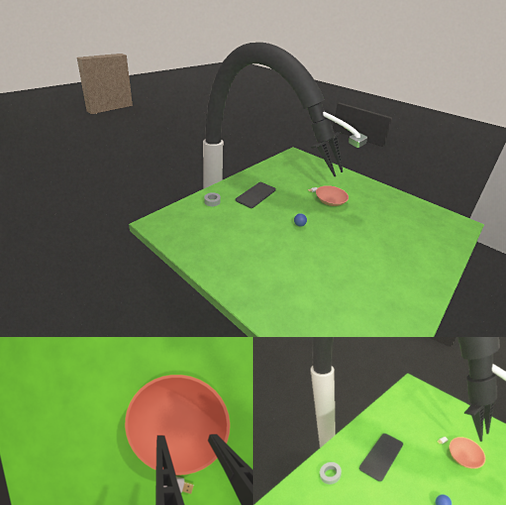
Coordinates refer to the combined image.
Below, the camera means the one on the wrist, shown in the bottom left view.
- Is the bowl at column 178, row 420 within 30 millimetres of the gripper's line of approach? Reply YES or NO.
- NO
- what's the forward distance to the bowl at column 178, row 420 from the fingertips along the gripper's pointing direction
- about 0.091 metres
